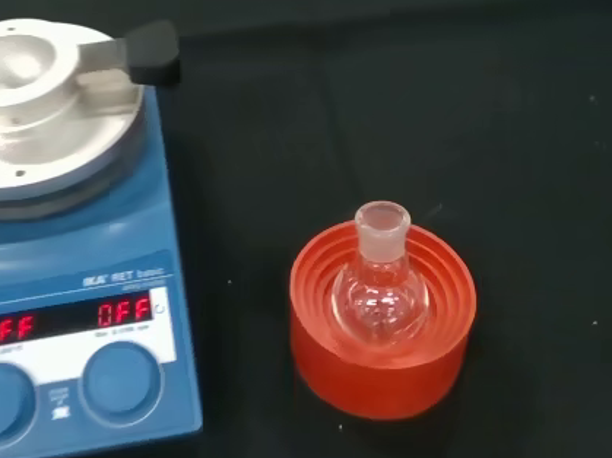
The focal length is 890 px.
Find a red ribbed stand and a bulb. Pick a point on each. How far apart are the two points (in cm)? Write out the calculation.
Red ribbed stand: at (393, 382), depth ≈ 43.8 cm
Bulb: at (380, 295), depth ≈ 45.3 cm
Gap in the image plane ≈ 4.0 cm
Depth gap = 45.3 − 43.8 = 1.5 cm
Straight-line distance = √(gap in the image plane² + depth gap²) = √(4.0² + 1.5²) = 4.3 cm
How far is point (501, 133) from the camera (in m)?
0.604
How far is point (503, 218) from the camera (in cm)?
55.2
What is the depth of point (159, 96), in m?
0.651
